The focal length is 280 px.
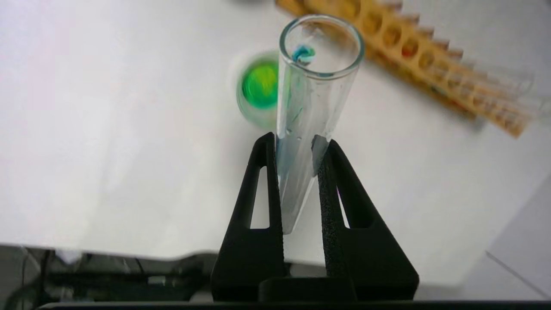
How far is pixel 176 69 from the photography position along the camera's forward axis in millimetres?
318

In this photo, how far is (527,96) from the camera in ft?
1.741

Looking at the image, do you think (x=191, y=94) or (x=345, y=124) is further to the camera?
(x=345, y=124)

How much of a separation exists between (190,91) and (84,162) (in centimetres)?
14.9

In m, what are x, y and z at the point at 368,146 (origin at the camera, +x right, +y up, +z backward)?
(0.156, 0.010, -0.453)

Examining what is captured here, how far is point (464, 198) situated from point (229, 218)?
0.517 m

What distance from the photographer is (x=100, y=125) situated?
315 mm

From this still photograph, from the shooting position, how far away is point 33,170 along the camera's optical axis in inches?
12.23

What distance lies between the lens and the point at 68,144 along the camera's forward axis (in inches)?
12.29

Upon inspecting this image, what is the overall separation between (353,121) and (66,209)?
1.323ft

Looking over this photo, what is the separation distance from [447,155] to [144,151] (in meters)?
0.522

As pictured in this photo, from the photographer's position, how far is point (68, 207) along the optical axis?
1.109 feet

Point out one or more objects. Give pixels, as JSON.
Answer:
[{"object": "emptied tube", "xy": [308, 116]}]

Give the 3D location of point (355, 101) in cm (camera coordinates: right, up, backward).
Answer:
(12.3, 7.5, -41.1)

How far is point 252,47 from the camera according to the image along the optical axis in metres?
0.333

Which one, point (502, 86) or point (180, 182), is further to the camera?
point (502, 86)

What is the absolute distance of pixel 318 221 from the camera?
0.484 meters

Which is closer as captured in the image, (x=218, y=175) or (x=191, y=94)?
(x=191, y=94)
